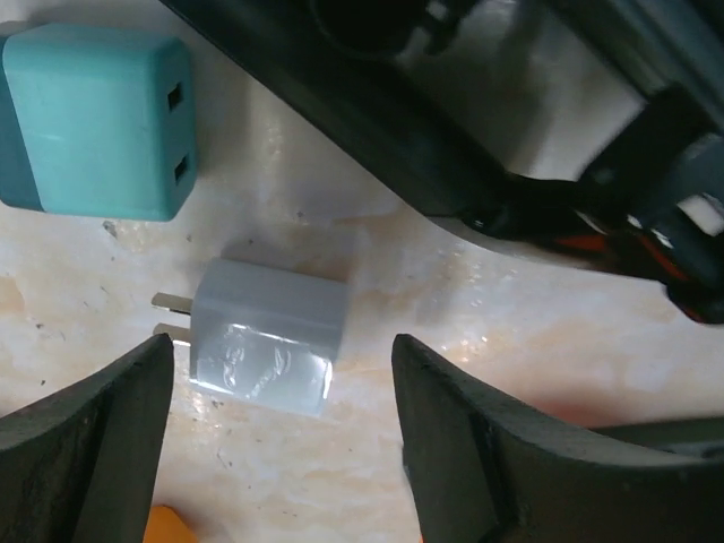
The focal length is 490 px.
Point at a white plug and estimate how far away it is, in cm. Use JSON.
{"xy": [267, 313], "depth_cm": 13.3}
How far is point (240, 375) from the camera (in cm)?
14.3
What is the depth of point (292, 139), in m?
0.128
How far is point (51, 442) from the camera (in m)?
0.073
